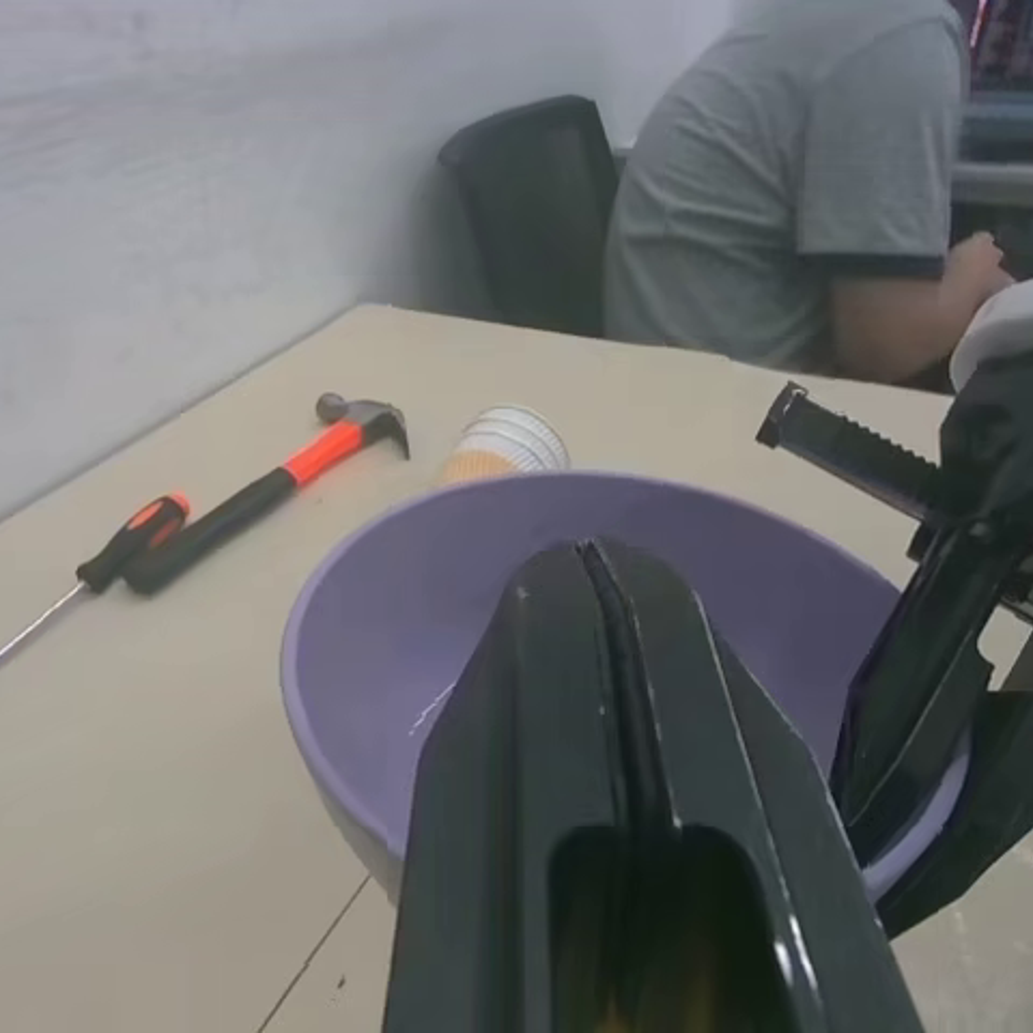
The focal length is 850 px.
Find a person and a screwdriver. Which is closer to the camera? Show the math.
Person: at (805, 181), depth ≈ 80.4 cm
Screwdriver: at (63, 603), depth ≈ 49.5 cm
Comparison: 49.5 < 80.4
Closer to the camera: screwdriver
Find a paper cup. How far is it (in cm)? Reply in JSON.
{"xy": [506, 442], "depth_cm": 50.4}
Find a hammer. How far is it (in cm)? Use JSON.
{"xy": [270, 489], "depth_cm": 55.9}
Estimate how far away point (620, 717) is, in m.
0.066
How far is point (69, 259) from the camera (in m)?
0.551
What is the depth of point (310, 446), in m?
0.603
